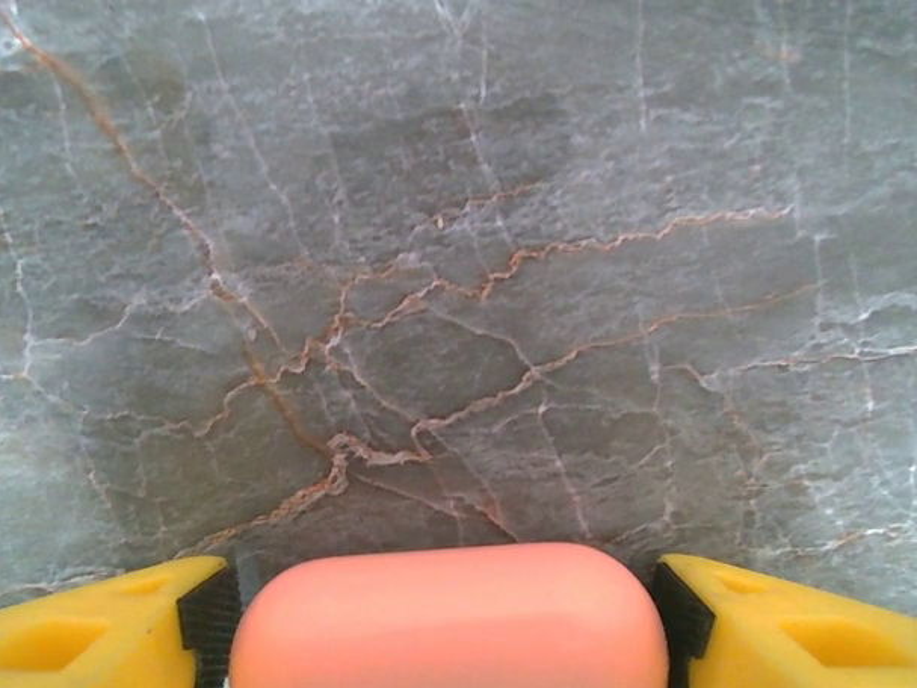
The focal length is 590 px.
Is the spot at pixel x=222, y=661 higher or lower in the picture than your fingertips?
lower
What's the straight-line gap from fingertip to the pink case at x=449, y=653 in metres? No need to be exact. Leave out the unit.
0.02
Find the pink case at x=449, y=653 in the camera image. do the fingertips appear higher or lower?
higher
